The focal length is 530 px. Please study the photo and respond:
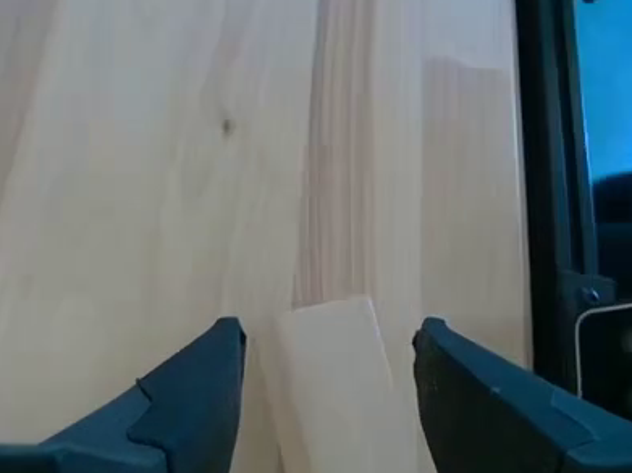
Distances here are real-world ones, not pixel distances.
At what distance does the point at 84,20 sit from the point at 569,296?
204mm

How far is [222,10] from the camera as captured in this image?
0.659ft

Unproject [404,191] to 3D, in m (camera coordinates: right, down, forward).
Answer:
(0.033, -0.017, 0.203)

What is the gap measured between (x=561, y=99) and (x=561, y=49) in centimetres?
2.7

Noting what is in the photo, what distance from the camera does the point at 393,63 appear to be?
220 millimetres

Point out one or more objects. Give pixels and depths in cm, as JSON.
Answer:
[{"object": "black frame rail", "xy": [545, 159], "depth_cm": 22.8}, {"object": "plain light wood block", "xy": [333, 425], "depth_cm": 13.9}]

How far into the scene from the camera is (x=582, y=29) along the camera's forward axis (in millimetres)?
257

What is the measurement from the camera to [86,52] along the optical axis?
6.99 inches

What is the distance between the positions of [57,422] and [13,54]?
12.1cm

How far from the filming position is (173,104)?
182 millimetres

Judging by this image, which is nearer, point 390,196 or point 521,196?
point 390,196

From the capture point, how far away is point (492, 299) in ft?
0.663

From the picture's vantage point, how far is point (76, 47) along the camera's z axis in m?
0.177

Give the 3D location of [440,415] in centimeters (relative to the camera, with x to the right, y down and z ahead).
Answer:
(2.1, 3.1, 9.0)

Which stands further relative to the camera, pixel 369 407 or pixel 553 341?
pixel 553 341

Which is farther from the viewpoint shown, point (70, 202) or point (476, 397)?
point (70, 202)

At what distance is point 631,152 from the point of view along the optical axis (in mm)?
244

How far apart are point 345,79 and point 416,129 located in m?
0.034
